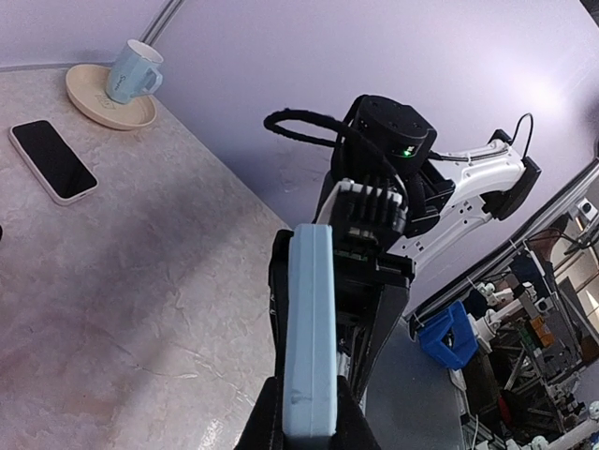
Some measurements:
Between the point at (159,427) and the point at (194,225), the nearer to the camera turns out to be the point at (159,427).
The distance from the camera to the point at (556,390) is 2239 mm.
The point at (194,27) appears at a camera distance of 681 mm.
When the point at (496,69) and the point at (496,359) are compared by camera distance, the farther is the point at (496,359).
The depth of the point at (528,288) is 729 mm.
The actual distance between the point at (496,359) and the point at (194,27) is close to 4380 mm.
